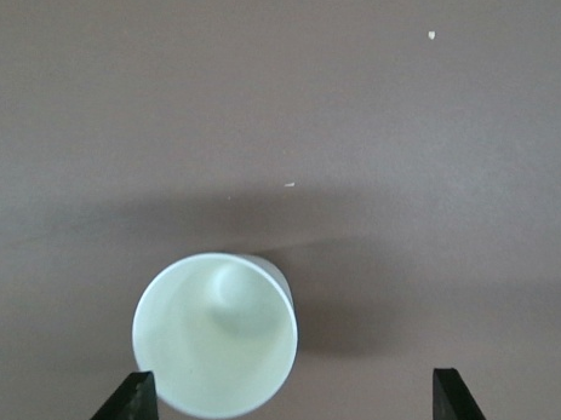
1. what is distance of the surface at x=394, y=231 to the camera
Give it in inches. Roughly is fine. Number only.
11
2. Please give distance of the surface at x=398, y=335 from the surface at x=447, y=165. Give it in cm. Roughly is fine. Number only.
11
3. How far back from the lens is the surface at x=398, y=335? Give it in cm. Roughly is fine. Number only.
29
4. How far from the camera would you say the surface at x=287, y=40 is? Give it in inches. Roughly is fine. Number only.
11
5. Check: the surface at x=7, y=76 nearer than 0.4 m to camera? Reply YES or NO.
YES
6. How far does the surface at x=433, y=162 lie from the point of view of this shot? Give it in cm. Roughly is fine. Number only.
28
